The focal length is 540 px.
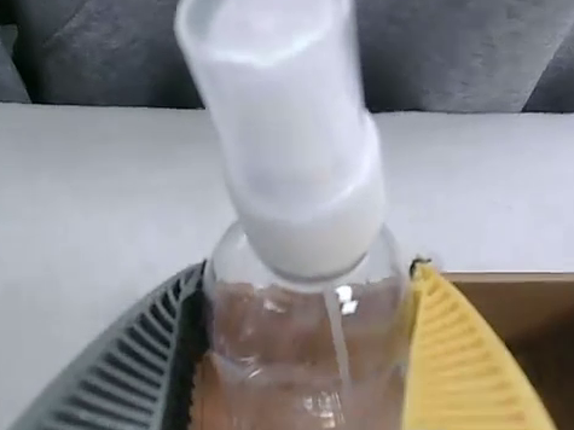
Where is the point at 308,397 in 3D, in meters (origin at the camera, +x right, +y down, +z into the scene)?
(0.005, 0.039, 0.118)

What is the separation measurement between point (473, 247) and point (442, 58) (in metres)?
0.131

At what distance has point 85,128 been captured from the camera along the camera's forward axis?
0.315 metres

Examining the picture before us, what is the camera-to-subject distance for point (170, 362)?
0.326 feet

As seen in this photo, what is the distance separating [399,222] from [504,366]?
0.594 feet

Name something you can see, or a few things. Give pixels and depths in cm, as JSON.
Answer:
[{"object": "bottle", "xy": [296, 379], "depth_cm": 11.6}]

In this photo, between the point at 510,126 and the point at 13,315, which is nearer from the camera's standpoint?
the point at 13,315

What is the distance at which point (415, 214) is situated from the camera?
0.921ft

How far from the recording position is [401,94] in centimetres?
35.8

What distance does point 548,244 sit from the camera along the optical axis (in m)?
0.270

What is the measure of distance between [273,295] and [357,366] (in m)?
0.023

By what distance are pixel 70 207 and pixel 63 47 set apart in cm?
12.4

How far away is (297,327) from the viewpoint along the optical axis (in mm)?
112

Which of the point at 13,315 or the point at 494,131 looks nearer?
the point at 13,315

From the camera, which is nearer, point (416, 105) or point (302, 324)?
point (302, 324)

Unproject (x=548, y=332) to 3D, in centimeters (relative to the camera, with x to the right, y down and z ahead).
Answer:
(10.6, 4.8, 22.8)

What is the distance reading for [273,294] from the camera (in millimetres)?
111

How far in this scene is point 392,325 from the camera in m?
0.117
